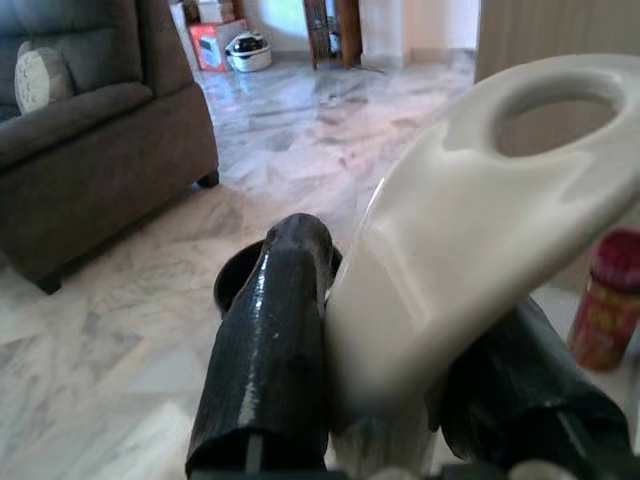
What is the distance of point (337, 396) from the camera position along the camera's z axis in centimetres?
6.1

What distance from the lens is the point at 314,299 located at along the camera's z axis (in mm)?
62

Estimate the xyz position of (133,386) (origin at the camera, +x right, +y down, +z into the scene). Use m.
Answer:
(-0.439, 0.363, 0.962)

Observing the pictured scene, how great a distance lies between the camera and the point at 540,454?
0.208 feet

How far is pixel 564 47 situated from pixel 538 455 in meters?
0.864

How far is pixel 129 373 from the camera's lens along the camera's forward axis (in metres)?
0.997

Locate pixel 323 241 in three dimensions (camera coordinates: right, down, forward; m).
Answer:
(0.001, 0.001, 0.087)

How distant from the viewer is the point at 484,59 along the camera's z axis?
2.671ft

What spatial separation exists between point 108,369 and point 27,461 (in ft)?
0.748

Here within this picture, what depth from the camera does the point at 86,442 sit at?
87.2 centimetres

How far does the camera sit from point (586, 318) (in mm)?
793

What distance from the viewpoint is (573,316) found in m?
0.929

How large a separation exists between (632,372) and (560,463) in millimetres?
998

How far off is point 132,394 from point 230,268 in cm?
39.7

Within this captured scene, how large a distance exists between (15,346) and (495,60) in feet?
4.716

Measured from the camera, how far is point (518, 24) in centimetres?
74.9

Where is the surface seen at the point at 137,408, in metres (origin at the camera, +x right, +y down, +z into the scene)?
(-0.408, 0.394, 0.913)

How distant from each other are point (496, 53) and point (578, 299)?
0.602 m
